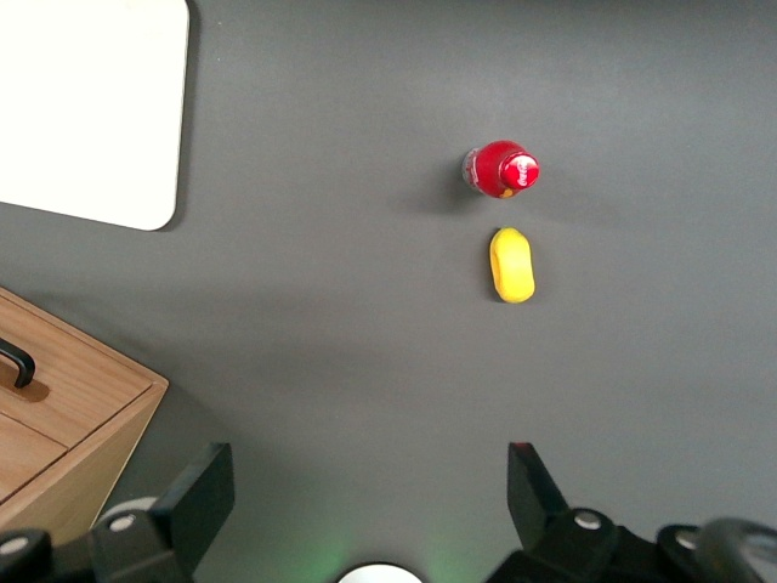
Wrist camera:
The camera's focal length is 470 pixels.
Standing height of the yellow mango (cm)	5
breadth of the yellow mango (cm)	4
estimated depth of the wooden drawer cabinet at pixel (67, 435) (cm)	45
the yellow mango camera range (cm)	51
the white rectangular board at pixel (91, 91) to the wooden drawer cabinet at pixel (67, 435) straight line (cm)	36
